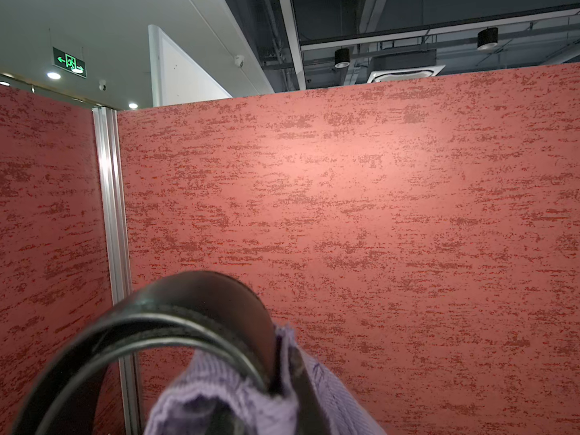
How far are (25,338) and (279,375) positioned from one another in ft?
1.860

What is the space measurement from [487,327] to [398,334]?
0.526ft

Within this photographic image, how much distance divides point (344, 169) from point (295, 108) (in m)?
0.147

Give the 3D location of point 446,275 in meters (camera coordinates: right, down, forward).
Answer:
(0.296, 0.103, 0.551)

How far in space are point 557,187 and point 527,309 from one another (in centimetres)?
21.6

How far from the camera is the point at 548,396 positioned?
0.573 m

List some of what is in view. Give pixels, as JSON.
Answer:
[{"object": "belt", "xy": [176, 304]}]

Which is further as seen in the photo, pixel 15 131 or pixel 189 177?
pixel 189 177

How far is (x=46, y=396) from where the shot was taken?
0.079 meters

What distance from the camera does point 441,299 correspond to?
1.833 feet

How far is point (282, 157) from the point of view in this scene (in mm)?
545

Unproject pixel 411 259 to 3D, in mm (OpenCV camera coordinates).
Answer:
(233, 76, 552)

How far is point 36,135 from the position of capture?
1.416 ft

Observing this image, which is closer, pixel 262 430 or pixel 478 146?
pixel 262 430

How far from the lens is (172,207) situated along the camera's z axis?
1.926 ft

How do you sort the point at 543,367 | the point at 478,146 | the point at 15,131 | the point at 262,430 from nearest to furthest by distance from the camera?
the point at 262,430 < the point at 15,131 < the point at 478,146 < the point at 543,367

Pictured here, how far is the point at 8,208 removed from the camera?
1.277 ft

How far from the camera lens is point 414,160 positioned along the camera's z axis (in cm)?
52.4
